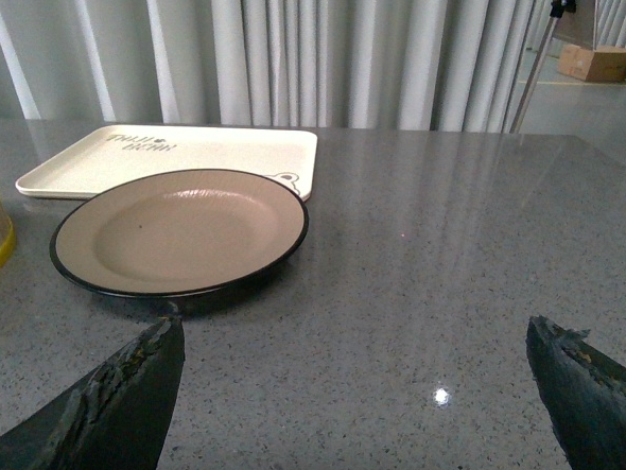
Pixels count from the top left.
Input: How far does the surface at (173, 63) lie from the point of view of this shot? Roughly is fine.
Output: Estimated at 74 centimetres.
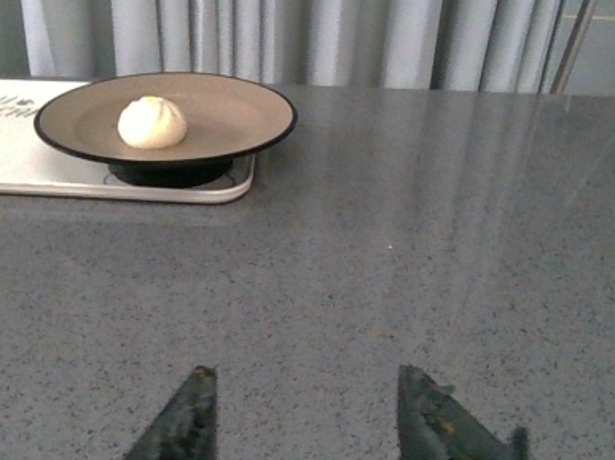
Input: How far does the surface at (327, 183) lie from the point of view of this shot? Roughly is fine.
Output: Estimated at 56 centimetres.
